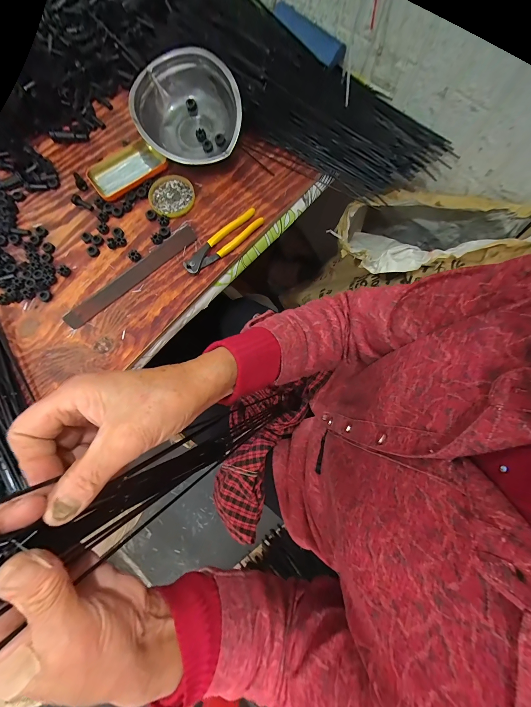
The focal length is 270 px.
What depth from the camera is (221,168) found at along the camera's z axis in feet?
1.719

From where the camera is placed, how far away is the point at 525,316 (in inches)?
7.32

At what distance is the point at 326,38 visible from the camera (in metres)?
0.575

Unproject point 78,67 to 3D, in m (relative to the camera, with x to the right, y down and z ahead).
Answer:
(-0.383, -0.585, 0.561)

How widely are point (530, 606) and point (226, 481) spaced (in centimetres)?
50.1

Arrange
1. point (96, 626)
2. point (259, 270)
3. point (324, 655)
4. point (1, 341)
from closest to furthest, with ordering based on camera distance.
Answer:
point (96, 626)
point (324, 655)
point (1, 341)
point (259, 270)

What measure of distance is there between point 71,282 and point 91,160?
268 millimetres

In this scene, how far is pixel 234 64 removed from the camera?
0.552 meters

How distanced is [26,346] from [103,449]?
1.448 ft

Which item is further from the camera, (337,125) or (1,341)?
(337,125)

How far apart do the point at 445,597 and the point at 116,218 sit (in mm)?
665

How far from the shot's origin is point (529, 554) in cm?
12.4

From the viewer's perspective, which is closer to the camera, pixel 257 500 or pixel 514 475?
pixel 514 475

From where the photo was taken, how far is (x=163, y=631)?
0.200 meters

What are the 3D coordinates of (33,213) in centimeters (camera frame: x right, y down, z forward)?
(-45.0, -27.3, 53.2)

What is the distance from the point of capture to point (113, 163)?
54.8cm

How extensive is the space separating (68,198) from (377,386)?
0.656 m

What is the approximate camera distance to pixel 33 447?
0.169 meters

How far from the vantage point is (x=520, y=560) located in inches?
4.86

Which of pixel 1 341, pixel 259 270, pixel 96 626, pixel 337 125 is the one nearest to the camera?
pixel 96 626

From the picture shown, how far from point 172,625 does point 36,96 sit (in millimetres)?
903

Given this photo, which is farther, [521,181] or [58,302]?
[521,181]

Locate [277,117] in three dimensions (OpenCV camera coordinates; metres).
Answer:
(0.022, -0.458, 0.533)
